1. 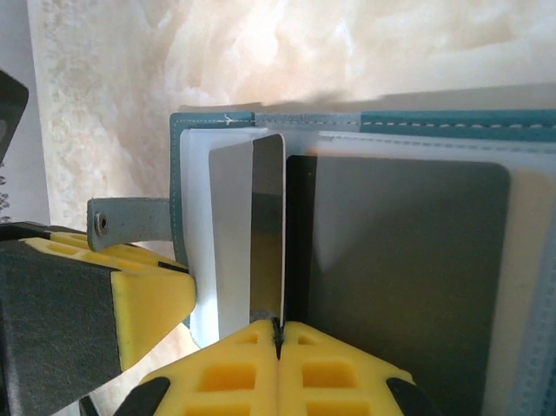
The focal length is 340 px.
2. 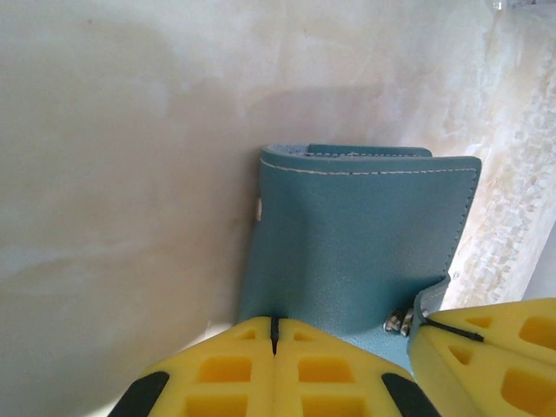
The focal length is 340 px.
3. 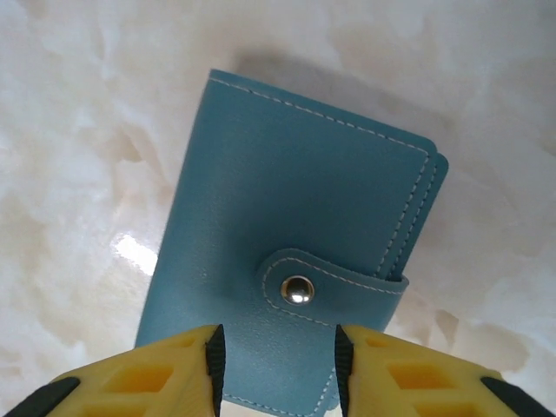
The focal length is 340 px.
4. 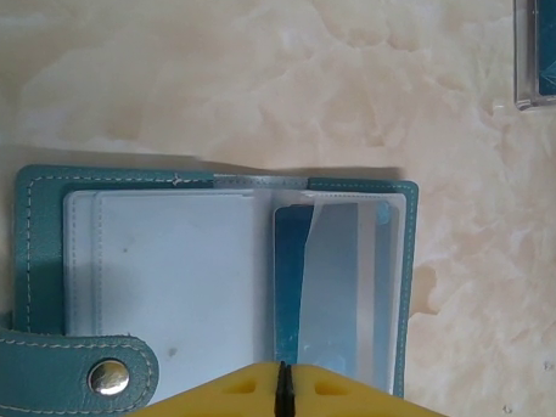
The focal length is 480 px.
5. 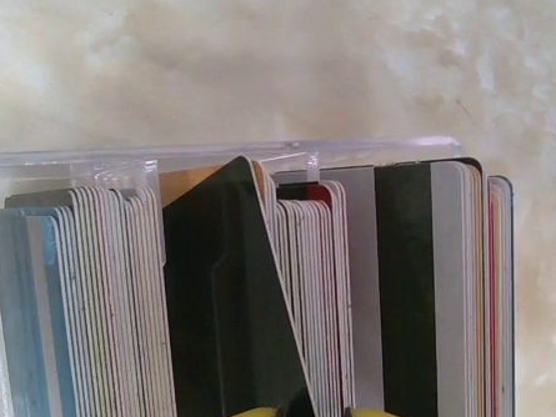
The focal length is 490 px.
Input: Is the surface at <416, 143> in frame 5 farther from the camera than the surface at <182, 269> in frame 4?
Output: Yep
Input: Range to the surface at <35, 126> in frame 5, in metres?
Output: Around 0.14 meters
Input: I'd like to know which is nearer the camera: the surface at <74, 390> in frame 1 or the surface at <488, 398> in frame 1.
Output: The surface at <488, 398> in frame 1
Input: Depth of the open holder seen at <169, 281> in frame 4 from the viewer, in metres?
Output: Around 0.15 meters
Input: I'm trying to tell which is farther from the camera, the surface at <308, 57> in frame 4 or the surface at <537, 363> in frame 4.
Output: The surface at <537, 363> in frame 4
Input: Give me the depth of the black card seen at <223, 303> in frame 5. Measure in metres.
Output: Around 0.10 meters
